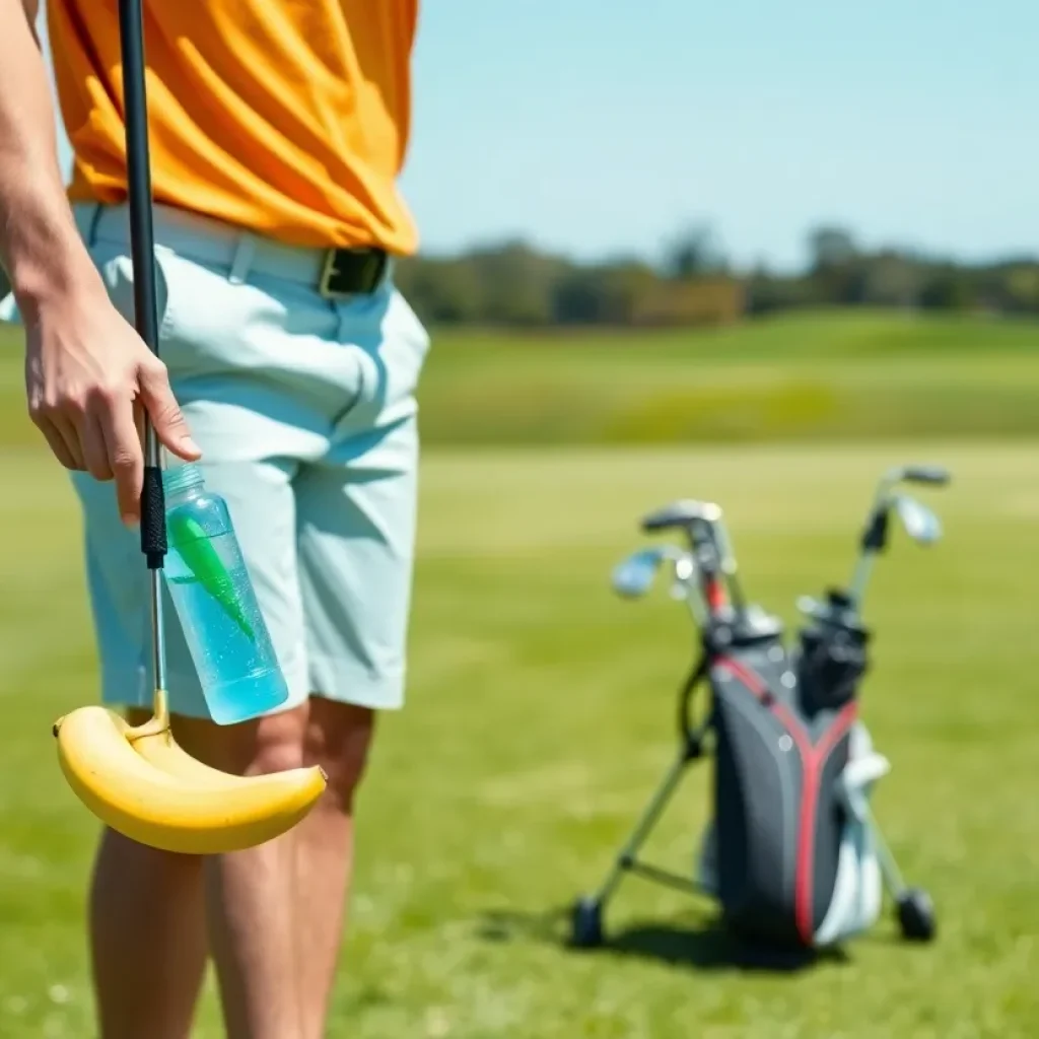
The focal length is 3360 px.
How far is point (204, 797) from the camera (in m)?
2.938
